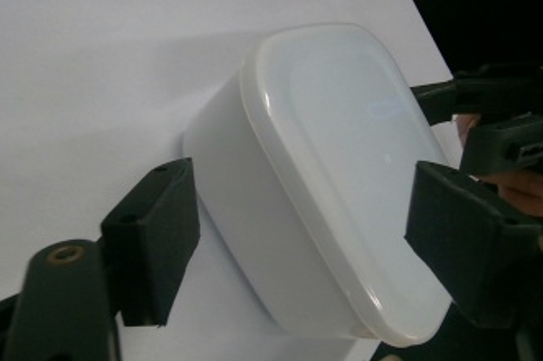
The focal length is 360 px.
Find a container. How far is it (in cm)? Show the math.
Location: (307, 140)
Opposite edges: (256, 47), (405, 345)
Span in the image = sqrt((405 - 256)^2 + (345 - 47)^2) = 333 px
Real span: about 11.1 cm
Depth = focal length * real span / span in the image = 360 * 11.1 / 333 = 12.0 cm
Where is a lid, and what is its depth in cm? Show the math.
Location: (342, 128)
Opposite edges: (289, 30), (442, 317)
Span in the image = sqrt((442 - 289)^2 + (317 - 30)^2) = 325 px
Real span: about 12.4 cm
Depth = focal length * real span / span in the image = 360 * 12.4 / 325 = 13.7 cm
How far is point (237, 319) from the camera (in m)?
0.153
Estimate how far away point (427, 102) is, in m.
0.207
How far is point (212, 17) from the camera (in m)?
0.203
